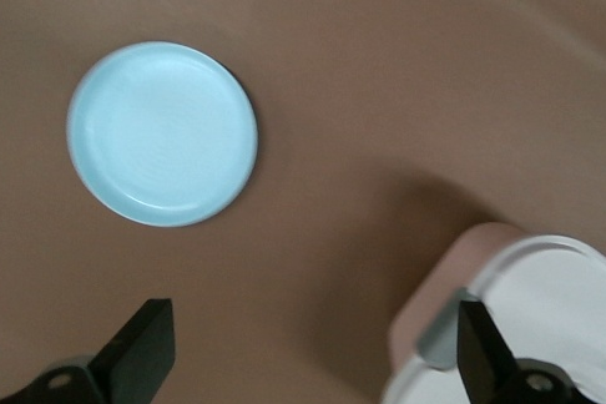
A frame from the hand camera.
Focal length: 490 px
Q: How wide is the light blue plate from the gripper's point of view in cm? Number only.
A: 18.7
